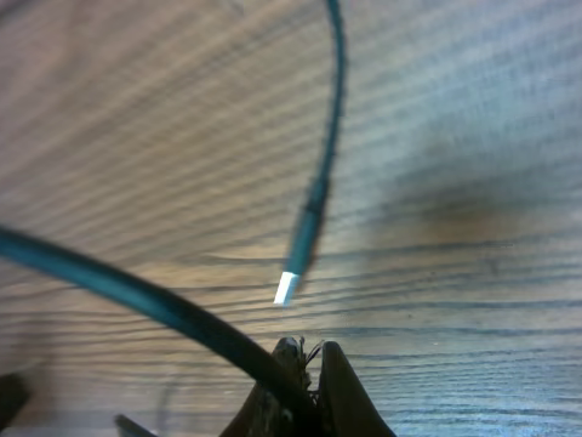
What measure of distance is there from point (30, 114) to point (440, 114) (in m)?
0.21

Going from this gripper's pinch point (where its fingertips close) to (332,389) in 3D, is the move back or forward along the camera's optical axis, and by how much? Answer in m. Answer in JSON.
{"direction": "back", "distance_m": 0.027}

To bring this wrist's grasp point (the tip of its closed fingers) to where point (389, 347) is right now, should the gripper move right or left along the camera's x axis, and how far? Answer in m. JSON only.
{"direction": "right", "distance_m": 0.032}

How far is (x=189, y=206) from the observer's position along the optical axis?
184 mm

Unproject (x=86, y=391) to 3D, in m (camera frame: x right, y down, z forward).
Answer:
(-0.110, 0.093, 0.219)

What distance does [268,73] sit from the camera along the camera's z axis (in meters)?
0.16

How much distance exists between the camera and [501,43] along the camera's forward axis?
0.421 ft

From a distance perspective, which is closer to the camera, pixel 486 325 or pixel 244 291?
pixel 486 325

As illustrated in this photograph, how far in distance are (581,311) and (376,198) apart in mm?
79

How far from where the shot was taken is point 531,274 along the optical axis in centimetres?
13.0

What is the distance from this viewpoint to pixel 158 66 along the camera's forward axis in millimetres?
185

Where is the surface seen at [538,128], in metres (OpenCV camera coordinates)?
(0.083, -0.030, 0.126)

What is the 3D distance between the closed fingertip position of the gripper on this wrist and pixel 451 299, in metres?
0.07

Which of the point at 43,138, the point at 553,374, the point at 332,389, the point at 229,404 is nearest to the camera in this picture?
the point at 332,389

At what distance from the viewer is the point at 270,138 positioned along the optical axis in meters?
0.17

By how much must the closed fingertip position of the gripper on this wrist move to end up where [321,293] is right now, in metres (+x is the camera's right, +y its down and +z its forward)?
(0.006, -0.004, 0.066)

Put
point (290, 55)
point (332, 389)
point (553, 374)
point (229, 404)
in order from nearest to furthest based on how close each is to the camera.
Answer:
point (332, 389) < point (553, 374) < point (290, 55) < point (229, 404)

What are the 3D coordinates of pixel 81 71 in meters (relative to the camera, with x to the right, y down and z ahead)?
(-0.105, -0.074, 0.204)

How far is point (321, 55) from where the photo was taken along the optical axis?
0.505 feet

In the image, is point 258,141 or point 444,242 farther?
point 258,141

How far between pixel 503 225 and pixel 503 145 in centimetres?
2.8

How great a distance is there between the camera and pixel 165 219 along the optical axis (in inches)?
7.47

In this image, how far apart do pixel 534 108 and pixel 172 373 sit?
191 mm

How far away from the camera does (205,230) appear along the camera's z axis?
7.14 inches

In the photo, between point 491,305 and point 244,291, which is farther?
point 244,291

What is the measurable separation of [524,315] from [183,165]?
0.498 feet

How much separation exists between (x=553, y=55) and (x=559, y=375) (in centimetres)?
10.8
